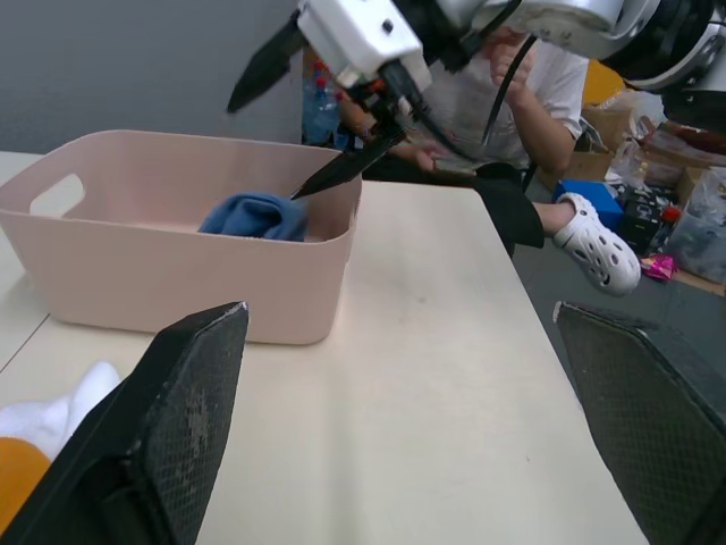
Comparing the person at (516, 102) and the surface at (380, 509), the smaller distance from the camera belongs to the surface at (380, 509).
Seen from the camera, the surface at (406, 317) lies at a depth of 38 cm.
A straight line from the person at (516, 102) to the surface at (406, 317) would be 80 cm long.
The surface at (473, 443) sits 28 cm from the camera.
